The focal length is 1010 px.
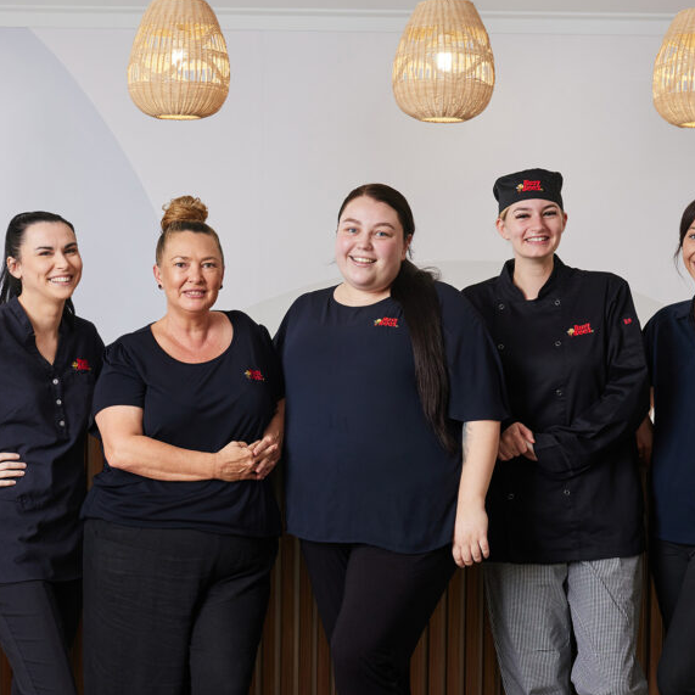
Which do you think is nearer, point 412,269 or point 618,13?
point 412,269

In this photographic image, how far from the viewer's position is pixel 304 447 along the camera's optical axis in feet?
7.11

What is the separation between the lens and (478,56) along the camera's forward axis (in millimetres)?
3149

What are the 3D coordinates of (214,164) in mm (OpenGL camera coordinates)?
(-755, 1040, -5774)

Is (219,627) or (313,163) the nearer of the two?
(219,627)

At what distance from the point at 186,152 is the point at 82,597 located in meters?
3.83

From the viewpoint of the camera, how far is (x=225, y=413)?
2.14 m

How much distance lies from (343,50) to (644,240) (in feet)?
6.71

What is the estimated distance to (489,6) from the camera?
18.2 feet

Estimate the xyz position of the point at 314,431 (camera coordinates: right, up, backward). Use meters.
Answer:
(-0.07, -0.18, -2.15)

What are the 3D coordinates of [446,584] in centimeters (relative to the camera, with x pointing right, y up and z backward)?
(22, -52, -220)

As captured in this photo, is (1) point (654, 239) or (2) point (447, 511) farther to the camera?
(1) point (654, 239)

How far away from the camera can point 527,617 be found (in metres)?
2.29

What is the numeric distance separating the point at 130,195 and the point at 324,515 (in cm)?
399

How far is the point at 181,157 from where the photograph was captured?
576cm

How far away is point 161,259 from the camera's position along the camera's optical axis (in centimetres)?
226

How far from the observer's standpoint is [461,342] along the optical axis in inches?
83.8

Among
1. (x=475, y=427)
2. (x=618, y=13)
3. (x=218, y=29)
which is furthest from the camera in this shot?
(x=618, y=13)

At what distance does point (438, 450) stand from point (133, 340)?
27.7 inches

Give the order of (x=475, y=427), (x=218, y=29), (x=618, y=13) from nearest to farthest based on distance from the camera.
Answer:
(x=475, y=427)
(x=218, y=29)
(x=618, y=13)

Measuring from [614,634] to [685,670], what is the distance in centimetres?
17

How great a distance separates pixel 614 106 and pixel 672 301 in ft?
3.87

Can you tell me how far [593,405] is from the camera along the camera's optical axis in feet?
7.30
